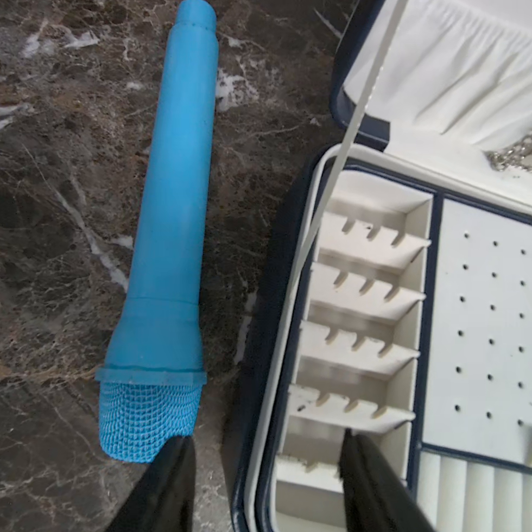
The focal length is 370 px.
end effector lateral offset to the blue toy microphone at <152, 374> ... left 1.9 in
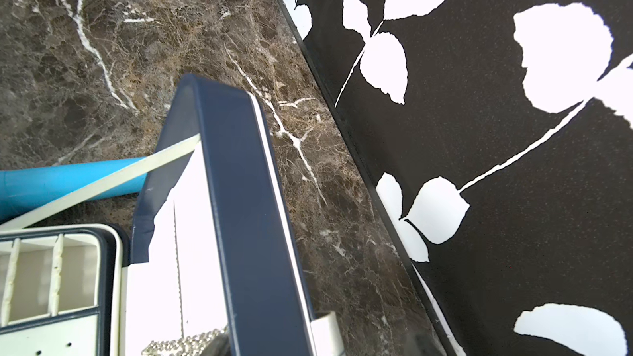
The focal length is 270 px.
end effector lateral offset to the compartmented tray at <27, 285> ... left 7.5 in
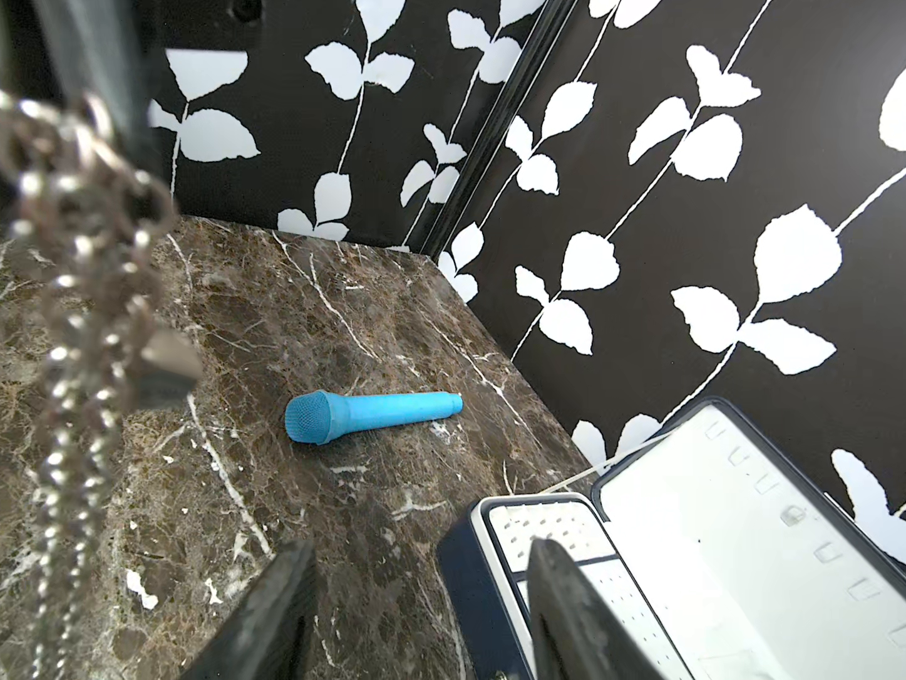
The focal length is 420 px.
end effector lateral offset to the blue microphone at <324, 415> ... left 3.5 in
